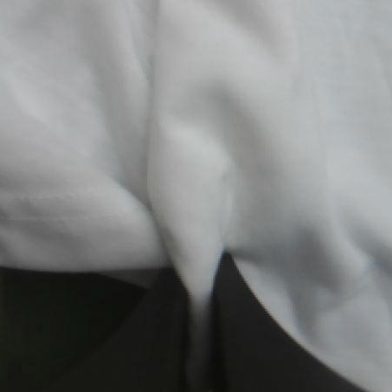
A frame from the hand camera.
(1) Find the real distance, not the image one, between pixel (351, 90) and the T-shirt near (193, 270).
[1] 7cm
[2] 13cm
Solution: 1
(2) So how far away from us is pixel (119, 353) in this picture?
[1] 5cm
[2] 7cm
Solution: 2
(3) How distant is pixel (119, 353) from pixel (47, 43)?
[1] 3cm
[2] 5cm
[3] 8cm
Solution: 3
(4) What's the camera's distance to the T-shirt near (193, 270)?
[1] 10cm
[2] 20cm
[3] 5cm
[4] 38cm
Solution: 1
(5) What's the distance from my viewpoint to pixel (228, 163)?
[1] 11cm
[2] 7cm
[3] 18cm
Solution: 1
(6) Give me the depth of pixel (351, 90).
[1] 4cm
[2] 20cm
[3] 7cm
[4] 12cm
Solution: 4
